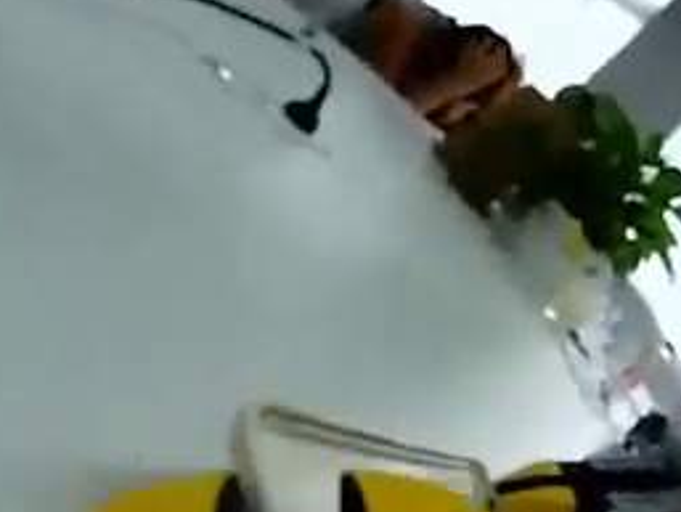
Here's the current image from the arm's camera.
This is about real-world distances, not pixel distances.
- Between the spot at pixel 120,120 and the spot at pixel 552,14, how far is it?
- 3658 millimeters
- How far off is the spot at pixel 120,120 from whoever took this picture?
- 264 millimeters
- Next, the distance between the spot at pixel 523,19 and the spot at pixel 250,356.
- 3762 millimeters
